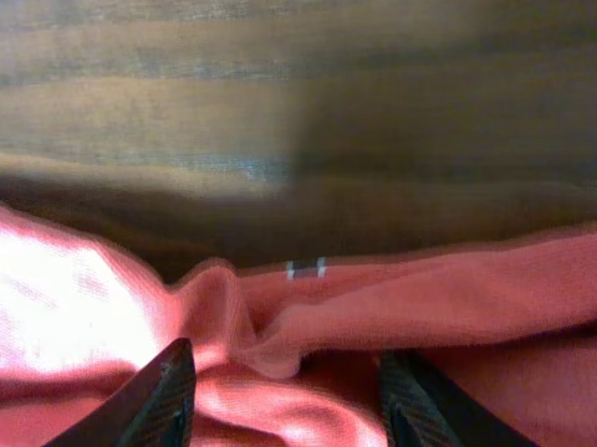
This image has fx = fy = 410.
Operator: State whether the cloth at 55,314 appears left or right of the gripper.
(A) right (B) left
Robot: (B)
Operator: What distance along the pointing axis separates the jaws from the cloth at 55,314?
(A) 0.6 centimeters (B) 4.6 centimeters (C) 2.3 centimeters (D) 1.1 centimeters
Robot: (C)
